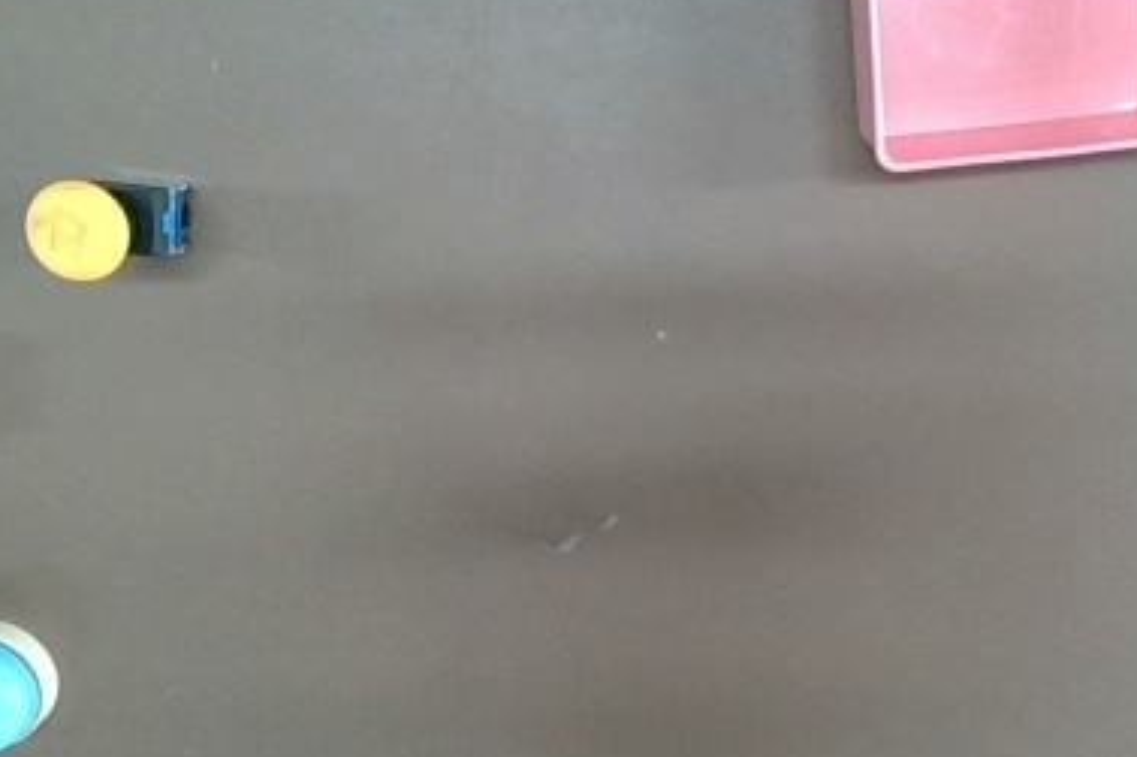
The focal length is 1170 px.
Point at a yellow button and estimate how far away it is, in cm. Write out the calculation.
Location: (76, 224)
Edges: (25, 230), (131, 230)
Apparent size = 131 - 25 = 106 px
Real size ≈ 4.0 cm
Distance from the camera = focal length · real size / apparent size = 1170 · 4.0 / 106 = 44.2 cm
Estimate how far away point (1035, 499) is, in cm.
56.9
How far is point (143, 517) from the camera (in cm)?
55.8
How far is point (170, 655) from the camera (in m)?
0.576
